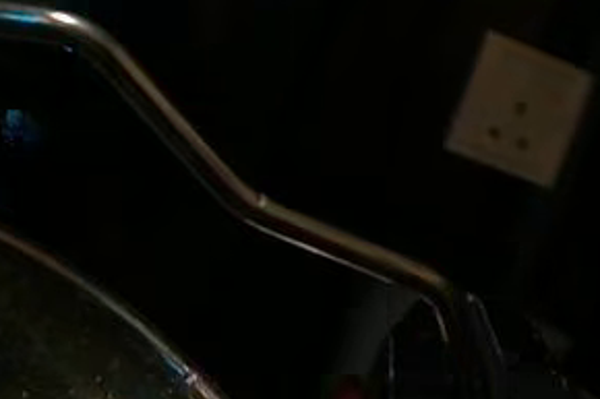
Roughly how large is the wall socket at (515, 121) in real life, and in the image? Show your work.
True size ~ 8.3 cm
Endpoints: (497, 169), (543, 51)
Apparent size = sqrt((543 - 497)**2 + (169 - 51)**2) = 127 px
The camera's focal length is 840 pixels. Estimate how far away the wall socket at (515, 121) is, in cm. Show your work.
Depth = focal length * true size / apparent size = 840 * 8.3 / 127 = 54.9 cm
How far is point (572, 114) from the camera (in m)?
0.57
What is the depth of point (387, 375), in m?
0.09
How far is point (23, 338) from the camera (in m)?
0.16
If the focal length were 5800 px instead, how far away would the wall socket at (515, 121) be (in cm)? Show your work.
Depth = focal length * true size / apparent size = 5800 * 8.3 / 127 = 379.1 cm
